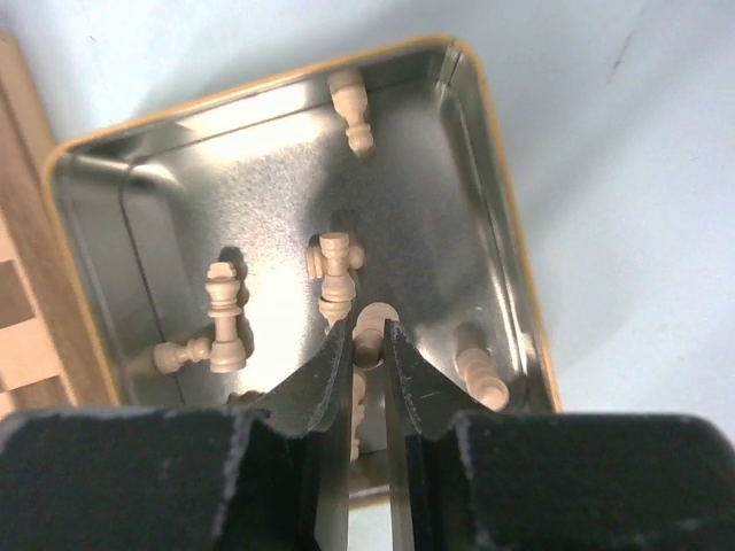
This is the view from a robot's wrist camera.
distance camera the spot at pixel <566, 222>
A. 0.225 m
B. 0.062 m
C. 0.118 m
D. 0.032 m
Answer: A
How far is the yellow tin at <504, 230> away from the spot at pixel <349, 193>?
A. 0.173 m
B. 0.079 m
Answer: B
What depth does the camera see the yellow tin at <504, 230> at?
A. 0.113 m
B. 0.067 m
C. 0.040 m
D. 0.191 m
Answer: D
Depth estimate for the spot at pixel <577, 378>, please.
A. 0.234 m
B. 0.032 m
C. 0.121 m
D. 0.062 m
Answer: A
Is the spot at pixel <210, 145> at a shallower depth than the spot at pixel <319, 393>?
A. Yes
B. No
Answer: B
